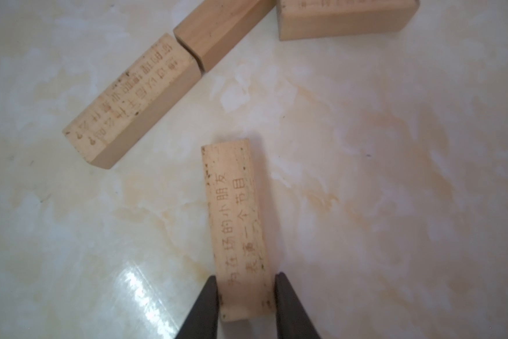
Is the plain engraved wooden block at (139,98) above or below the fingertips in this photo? above
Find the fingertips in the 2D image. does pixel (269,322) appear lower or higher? lower
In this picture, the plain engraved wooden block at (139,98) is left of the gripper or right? left
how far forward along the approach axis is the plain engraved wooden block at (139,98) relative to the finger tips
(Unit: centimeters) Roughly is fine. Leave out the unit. 5
